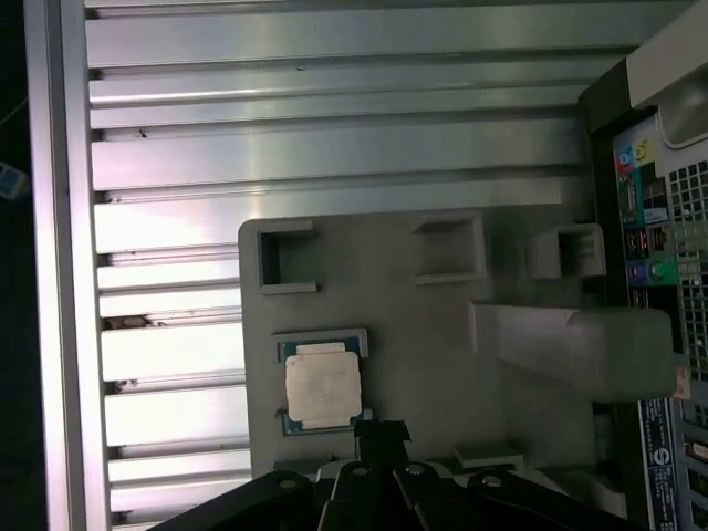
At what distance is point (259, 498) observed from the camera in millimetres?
100

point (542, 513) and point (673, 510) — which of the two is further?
point (673, 510)

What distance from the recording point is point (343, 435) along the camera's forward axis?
0.266 metres

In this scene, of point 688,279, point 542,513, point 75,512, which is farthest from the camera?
point 75,512

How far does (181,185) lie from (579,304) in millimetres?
265

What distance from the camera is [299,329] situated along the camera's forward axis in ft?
0.880

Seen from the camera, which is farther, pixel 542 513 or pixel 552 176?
pixel 552 176

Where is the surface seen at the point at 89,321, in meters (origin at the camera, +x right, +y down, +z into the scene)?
(-0.164, 0.031, 0.268)

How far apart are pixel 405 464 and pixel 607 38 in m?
0.316

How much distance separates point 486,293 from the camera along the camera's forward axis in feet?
0.907

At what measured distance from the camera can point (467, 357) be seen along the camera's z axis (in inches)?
10.80

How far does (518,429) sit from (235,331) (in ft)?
0.618

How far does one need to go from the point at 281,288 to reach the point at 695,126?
0.223 metres

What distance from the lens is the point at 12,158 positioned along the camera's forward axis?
106.0 centimetres

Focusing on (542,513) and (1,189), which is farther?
(1,189)

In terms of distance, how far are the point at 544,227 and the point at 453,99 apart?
0.103m

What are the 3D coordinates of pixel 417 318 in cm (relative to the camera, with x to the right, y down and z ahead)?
(4.0, 2.9, 27.3)

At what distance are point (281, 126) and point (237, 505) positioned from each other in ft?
0.769

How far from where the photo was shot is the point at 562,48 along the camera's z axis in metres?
0.292

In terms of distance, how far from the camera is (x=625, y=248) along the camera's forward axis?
269 mm

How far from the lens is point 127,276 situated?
0.891 ft

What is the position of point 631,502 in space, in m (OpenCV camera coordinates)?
(0.172, 0.144, 0.268)

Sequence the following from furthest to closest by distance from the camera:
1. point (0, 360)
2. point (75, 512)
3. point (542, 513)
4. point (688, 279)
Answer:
point (0, 360)
point (75, 512)
point (688, 279)
point (542, 513)
